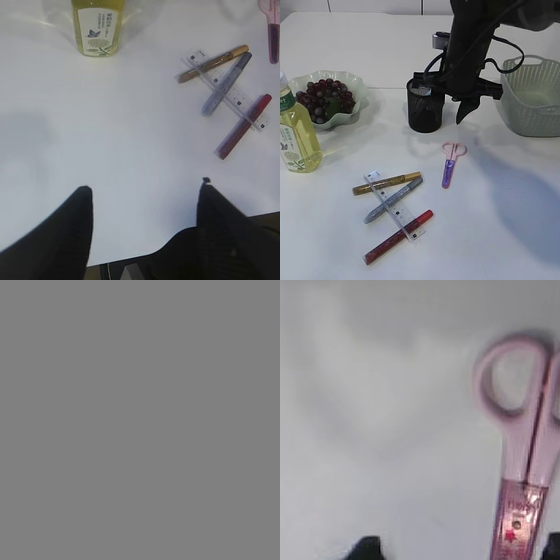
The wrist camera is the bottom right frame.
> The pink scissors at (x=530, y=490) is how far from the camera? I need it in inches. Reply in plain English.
Measured from the camera, the pink scissors at (x=530, y=490) is 8.6 in away.
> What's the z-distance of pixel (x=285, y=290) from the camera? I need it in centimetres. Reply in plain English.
In this image, the depth of pixel (x=285, y=290) is roughly 22.4 cm.
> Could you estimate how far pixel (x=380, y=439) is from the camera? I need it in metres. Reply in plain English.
In camera coordinates, pixel (x=380, y=439) has a depth of 0.228 m.
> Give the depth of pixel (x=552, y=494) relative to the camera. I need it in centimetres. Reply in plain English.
The camera sees pixel (x=552, y=494) at a depth of 21.9 cm.
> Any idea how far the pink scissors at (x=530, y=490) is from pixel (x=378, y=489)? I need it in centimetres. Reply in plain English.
distance from the pink scissors at (x=530, y=490) to pixel (x=378, y=489) is roughly 6.2 cm
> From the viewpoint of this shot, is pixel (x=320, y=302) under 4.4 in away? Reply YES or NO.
NO.
